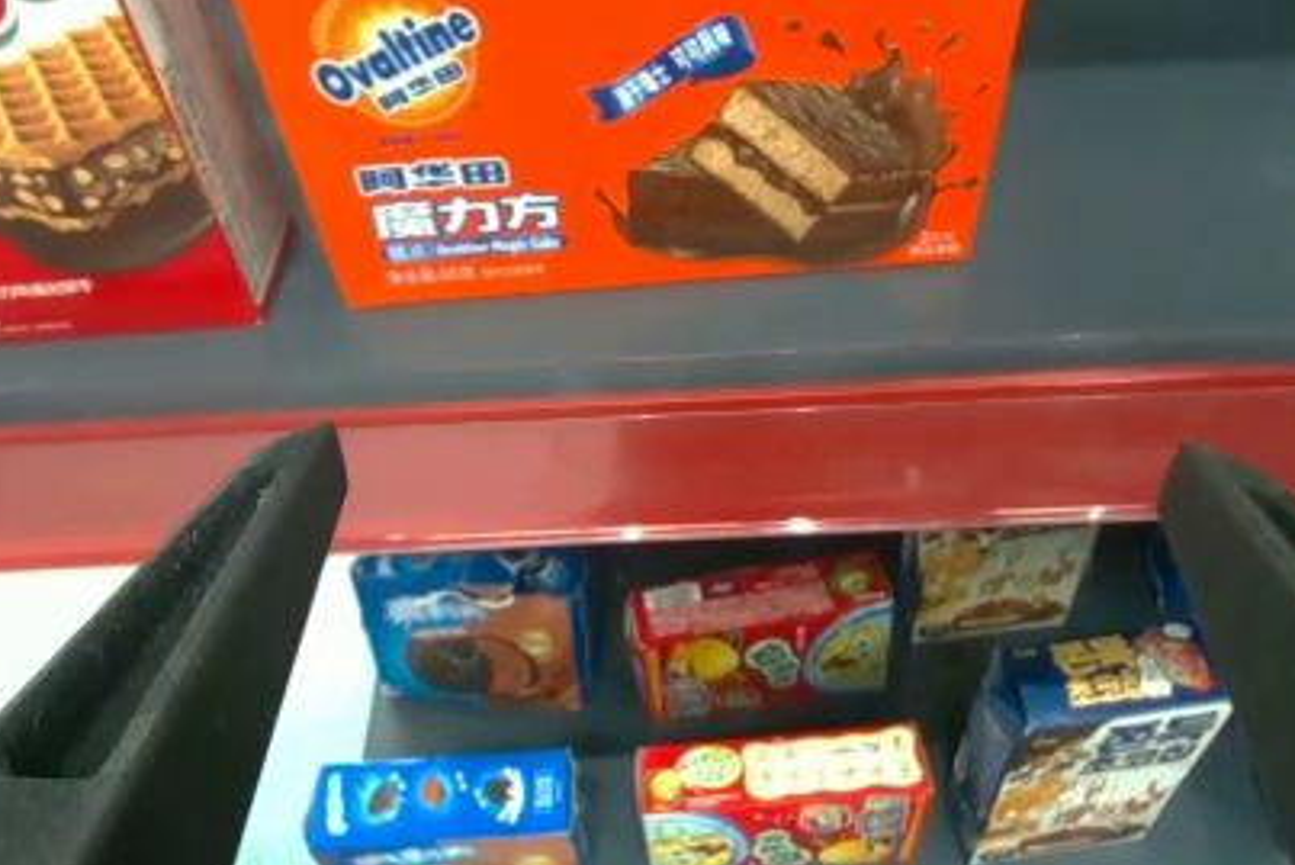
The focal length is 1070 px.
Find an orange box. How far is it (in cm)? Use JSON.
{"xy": [586, 114], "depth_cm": 23.7}
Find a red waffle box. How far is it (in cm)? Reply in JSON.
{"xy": [766, 635], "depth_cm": 57.9}
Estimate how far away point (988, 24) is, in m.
0.231
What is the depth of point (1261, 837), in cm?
57.7
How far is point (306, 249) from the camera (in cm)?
28.9
